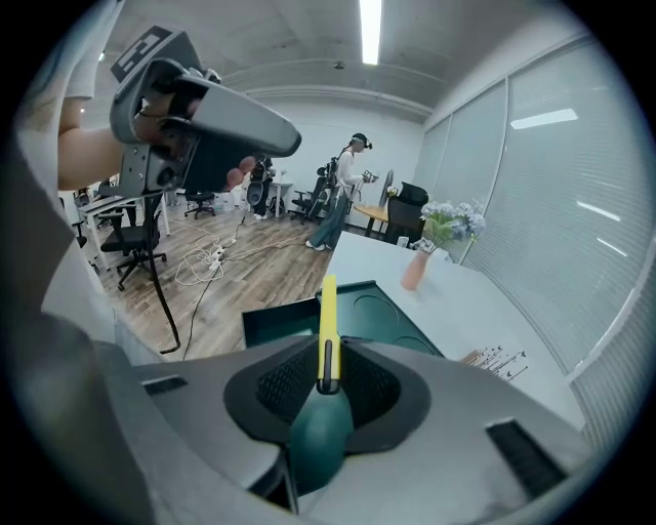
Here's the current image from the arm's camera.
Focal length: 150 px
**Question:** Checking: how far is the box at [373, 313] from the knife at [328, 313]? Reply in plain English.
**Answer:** 6.6 in or so.

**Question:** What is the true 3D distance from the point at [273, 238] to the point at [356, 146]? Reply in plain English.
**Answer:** About 73.4 in apart.

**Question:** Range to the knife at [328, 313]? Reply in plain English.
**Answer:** 4.9 in, roughly.

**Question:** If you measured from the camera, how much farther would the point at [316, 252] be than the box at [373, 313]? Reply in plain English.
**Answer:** Roughly 82.3 in farther from the camera.

